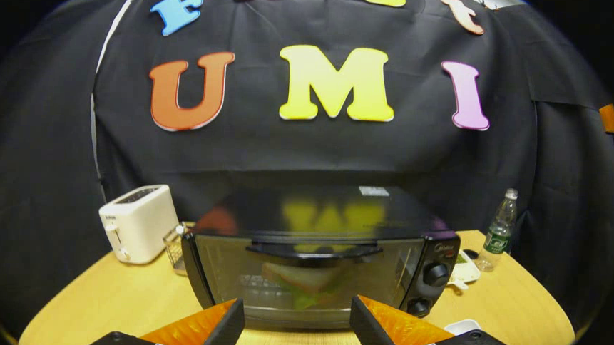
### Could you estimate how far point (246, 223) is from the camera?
9.6 inches

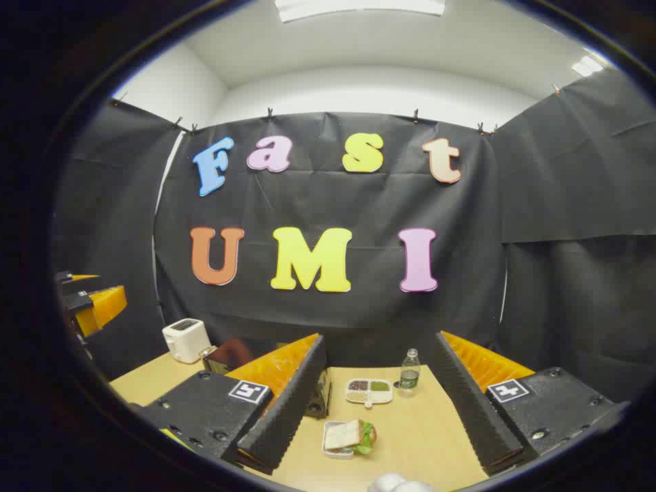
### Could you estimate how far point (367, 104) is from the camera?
39.3 inches

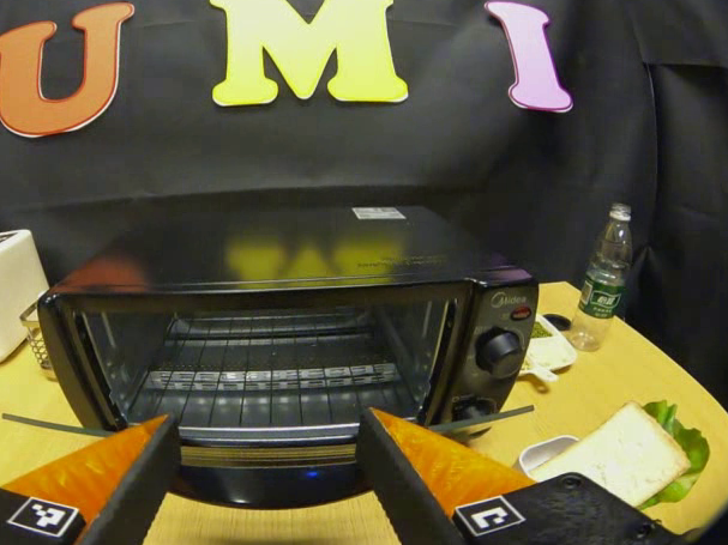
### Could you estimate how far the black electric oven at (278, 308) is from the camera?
7.6 inches

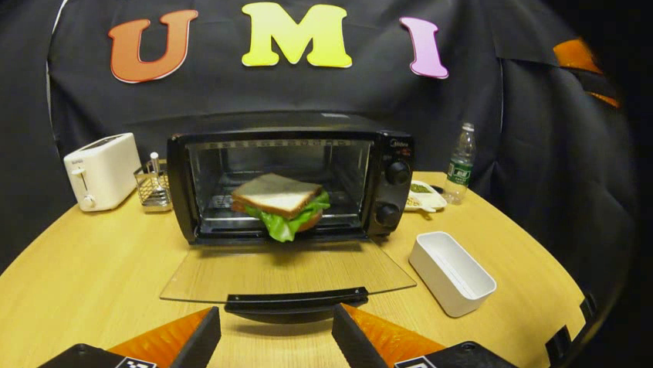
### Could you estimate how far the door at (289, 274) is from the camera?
11.6 inches

